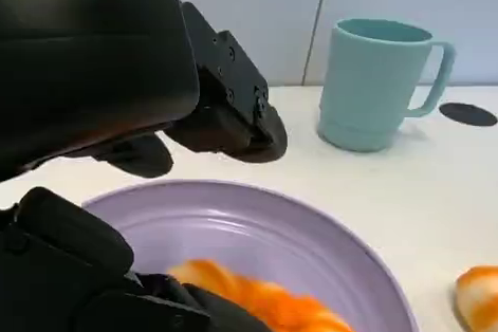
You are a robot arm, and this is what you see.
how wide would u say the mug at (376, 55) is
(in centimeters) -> Roughly 9.8 centimeters
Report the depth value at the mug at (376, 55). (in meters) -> Roughly 0.299 meters
